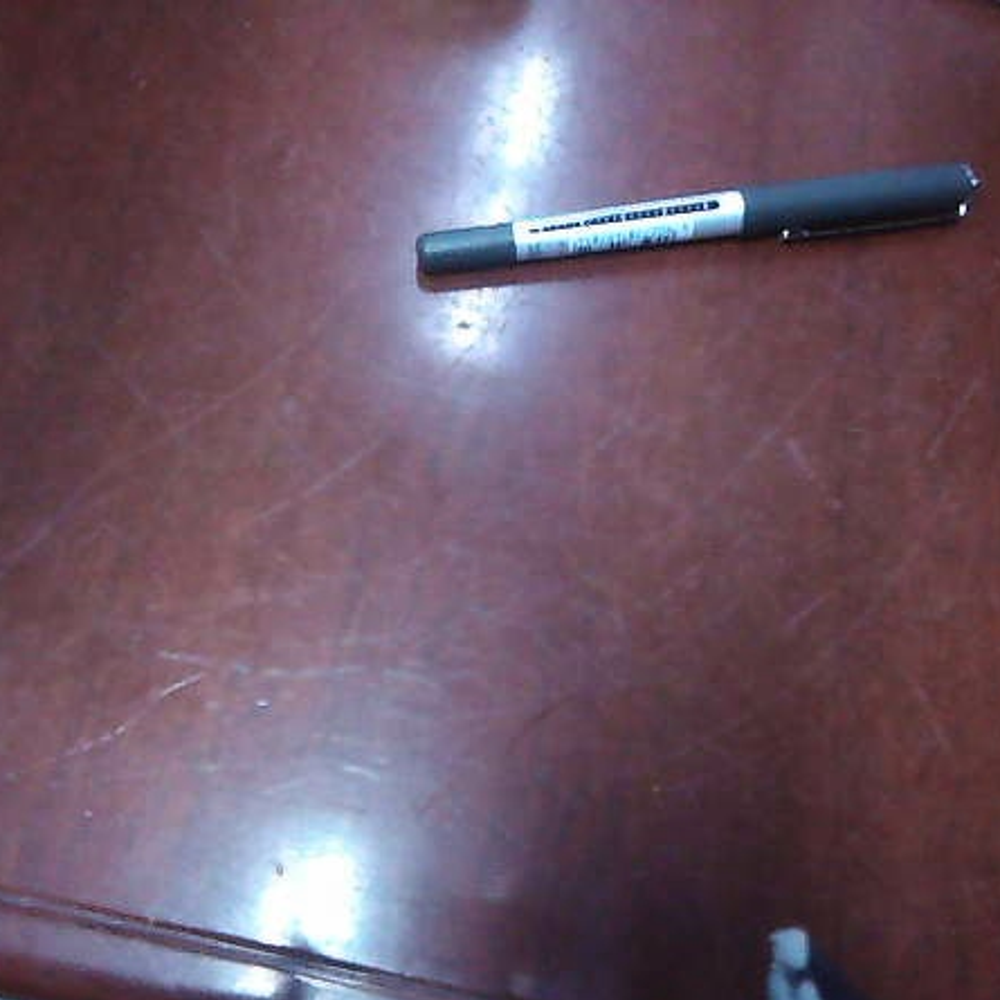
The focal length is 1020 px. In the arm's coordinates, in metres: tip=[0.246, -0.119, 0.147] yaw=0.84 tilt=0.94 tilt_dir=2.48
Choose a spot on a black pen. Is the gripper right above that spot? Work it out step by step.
Black pen: pixel (929, 192)
Where the gripper would land: (468, 986)
Error right in the picture ≈ 0.108 m
Error up in the picture ≈ 0.175 m
Picture right, in the arm's axes = (cos(yaw), sin(yaw)) = (cos(0.84), sin(0.84)) = (0.667, 0.745)
Picture up, in the arm's axes = (-sin(yaw), cos(yaw)) = (-0.745, 0.667)
Move = error right * picture right + error up * picture up = 0.108 * (0.667, 0.745) + 0.175 * (-0.745, 0.667) = (-0.058, 0.197) m
Goal = tip + move = (0.246, -0.119) + (-0.058, 0.197) = (0.188, 0.078) m
Length of the move = sqrt((-0.058)^2 + 0.197^2) = 0.205 m
Lined up (within 0.02 m)? 0.205 >= 0.02, so no
